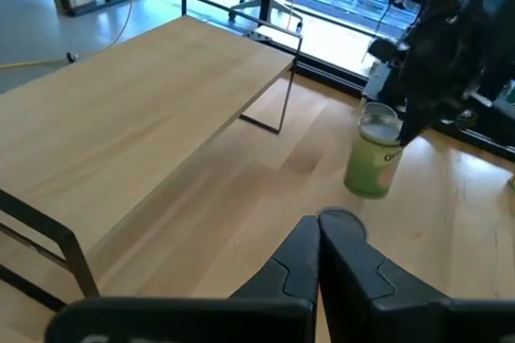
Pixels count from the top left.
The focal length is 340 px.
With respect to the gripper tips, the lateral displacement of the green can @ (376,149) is 11.6 cm right.
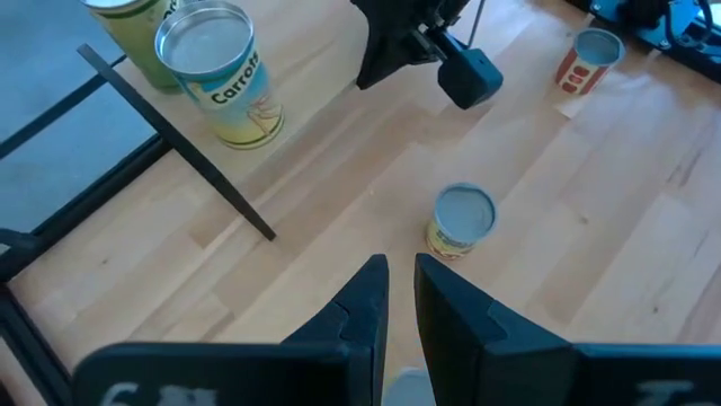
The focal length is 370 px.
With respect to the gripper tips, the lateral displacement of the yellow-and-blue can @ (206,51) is 12.0 cm left.
